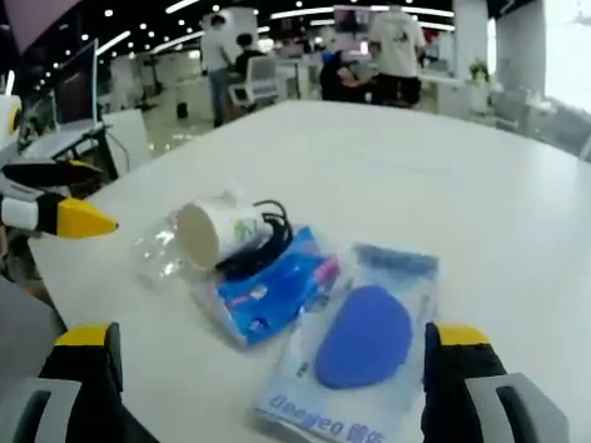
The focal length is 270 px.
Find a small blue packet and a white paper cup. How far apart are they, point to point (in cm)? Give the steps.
Small blue packet: pixel (254, 308), depth ≈ 24.0 cm
White paper cup: pixel (218, 228), depth ≈ 25.2 cm
Gap across the image ≈ 8.4 cm
Depth gap = 25.2 - 24.0 = 1.2 cm
Straight-line distance = sqrt(gap across the image^2 + depth gap^2) = sqrt(8.4^2 + 1.2^2) = 8.5 cm
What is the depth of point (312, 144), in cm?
63.5
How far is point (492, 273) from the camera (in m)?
0.23
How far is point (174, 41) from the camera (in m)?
4.58
